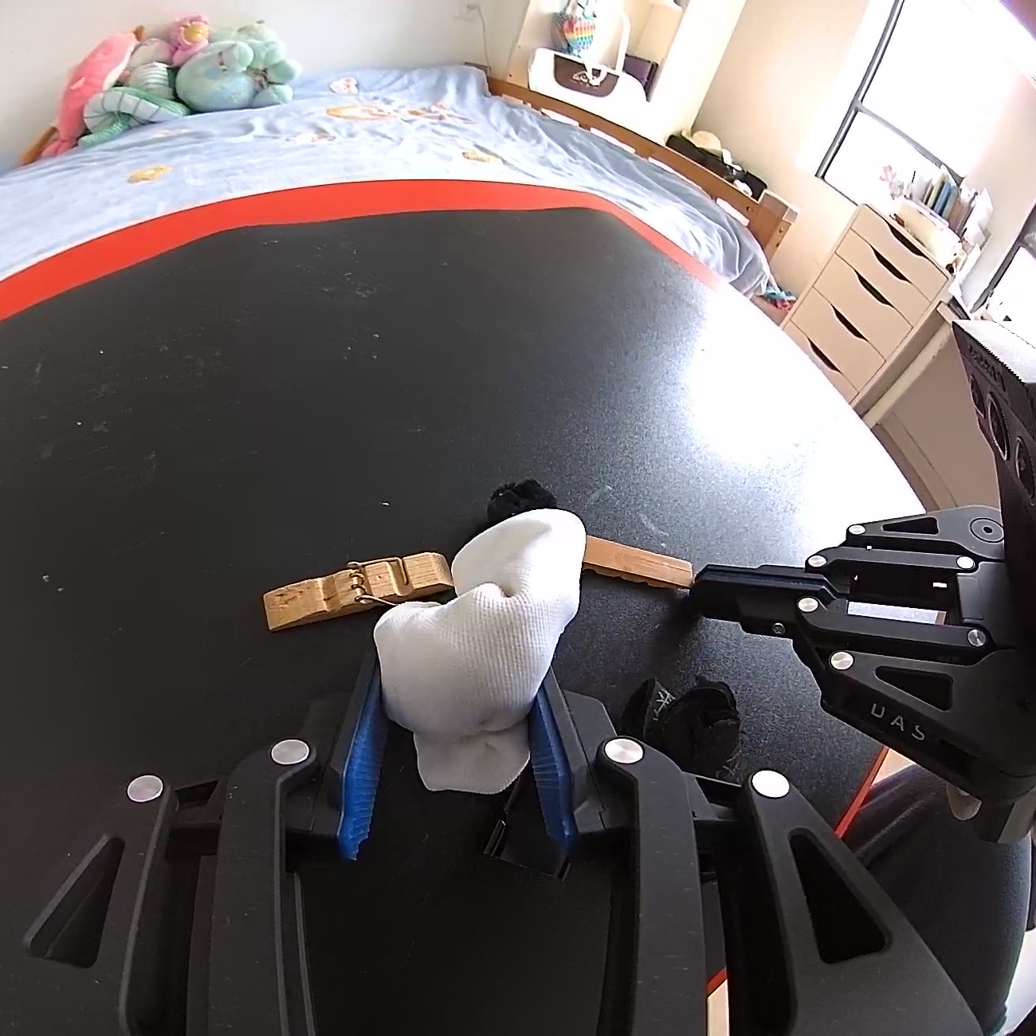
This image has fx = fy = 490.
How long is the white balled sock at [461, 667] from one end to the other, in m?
approx. 0.067 metres
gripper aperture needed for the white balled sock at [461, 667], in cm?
approx. 3.5 centimetres
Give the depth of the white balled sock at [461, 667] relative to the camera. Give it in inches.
approx. 3.5 inches
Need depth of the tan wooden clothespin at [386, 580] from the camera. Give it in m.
approx. 0.147 metres
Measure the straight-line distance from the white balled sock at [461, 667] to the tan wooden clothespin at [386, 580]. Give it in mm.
approx. 63 millimetres
